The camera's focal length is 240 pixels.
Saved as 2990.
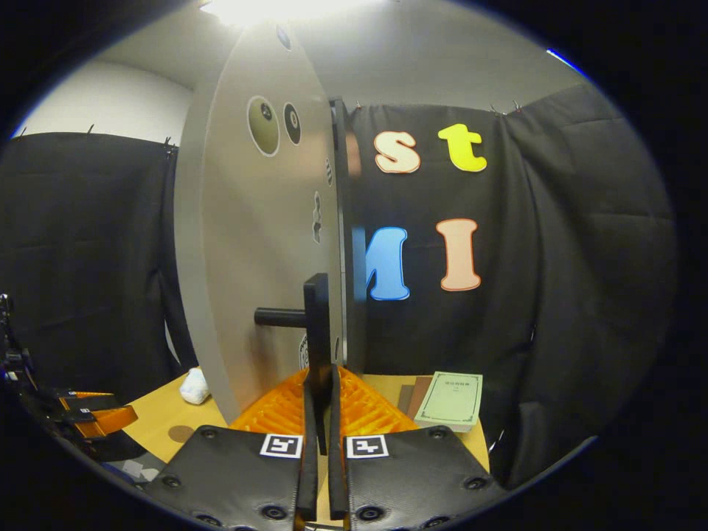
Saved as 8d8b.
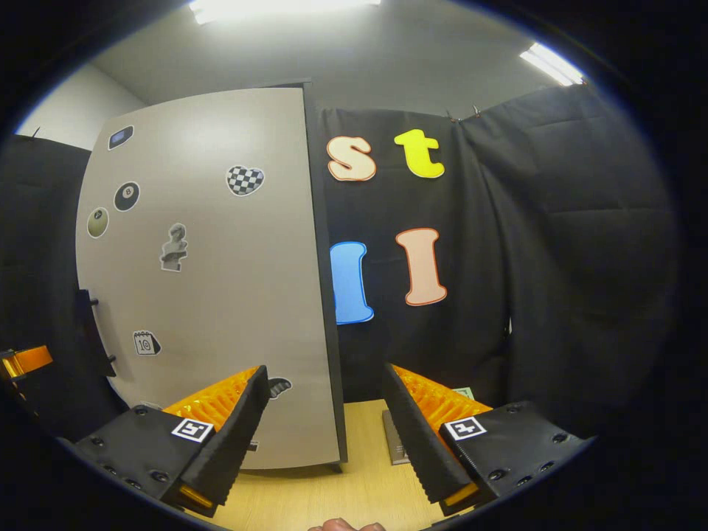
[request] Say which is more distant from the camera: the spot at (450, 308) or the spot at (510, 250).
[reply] spot at (450, 308)
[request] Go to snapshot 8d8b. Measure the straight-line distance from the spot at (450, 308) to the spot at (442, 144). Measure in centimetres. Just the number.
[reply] 83.8
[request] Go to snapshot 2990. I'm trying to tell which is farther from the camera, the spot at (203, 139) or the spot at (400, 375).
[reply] spot at (400, 375)
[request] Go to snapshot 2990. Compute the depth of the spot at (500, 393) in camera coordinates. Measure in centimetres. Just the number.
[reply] 77.6
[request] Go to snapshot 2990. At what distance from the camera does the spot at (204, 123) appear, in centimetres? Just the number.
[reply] 6.6
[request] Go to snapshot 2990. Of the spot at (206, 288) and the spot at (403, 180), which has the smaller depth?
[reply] spot at (206, 288)
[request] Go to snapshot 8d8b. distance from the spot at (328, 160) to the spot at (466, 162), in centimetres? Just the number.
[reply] 62.9
